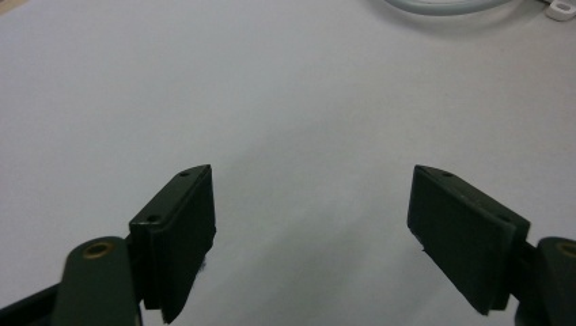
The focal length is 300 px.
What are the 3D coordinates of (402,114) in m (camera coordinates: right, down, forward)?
(0.061, -0.026, 0.158)

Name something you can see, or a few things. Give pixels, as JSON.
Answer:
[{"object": "cord", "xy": [440, 7]}]

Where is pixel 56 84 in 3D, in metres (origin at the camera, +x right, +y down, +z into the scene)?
(-0.173, -0.059, 0.218)

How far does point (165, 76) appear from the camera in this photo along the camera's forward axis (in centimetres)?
20.3

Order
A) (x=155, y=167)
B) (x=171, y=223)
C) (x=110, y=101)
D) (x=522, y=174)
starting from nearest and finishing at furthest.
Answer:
(x=171, y=223)
(x=522, y=174)
(x=155, y=167)
(x=110, y=101)

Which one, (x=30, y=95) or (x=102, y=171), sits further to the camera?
(x=30, y=95)

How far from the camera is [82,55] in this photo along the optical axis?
0.231m

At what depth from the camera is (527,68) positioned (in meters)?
0.159

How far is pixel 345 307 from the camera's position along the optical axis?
0.119 meters

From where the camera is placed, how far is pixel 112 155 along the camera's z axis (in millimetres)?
177

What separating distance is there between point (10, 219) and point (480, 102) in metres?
0.267

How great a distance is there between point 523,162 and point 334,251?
9.7cm

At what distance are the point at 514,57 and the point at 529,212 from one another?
0.093 meters

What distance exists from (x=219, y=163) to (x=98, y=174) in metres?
0.075

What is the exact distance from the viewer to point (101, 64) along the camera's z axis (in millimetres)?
221

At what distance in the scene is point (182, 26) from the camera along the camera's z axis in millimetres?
227

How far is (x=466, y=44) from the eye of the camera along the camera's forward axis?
0.570ft

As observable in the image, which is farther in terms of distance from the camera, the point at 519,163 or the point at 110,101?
the point at 110,101
